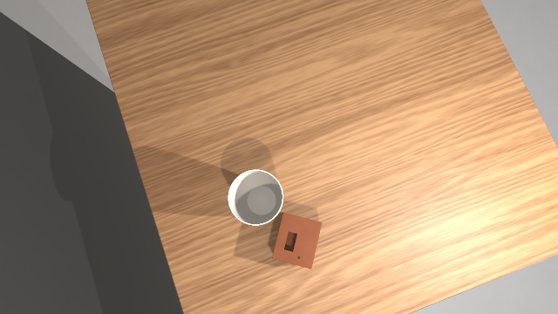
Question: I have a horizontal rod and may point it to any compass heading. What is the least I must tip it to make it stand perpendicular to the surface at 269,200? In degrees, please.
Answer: 90 degrees

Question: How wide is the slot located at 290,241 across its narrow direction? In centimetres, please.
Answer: 1.8 centimeters

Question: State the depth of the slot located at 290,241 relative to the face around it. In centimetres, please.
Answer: 2.4 centimeters

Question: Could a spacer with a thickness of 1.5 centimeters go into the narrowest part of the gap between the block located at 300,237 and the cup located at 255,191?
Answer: no

